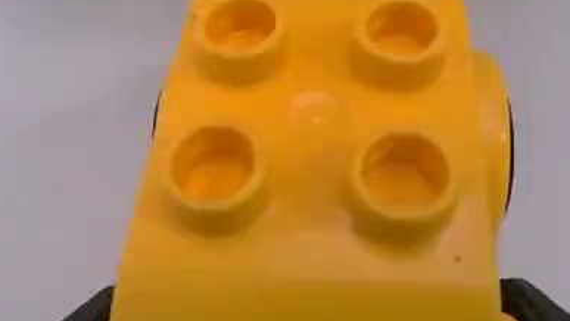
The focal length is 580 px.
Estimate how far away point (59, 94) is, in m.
0.13
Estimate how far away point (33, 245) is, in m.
0.11
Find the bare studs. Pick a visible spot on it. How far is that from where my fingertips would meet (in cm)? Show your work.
Where the fingertips would meet: at (314, 314), depth ≈ 9.5 cm
Bare studs: at (404, 177), depth ≈ 7.0 cm
Ahead = object depth - fingertip depth = 7.0 - 9.5 = -2.5 cm
Right of the fingertips ≈ 1.1 cm
Down from the fingertips ≈ -2.6 cm
Distance = sqrt(ahead^2 + right^2 + down^2) = sqrt((-2.5)^2 + 1.1^2 + (-2.6)^2) = 3.8 cm
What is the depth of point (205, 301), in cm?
6.3
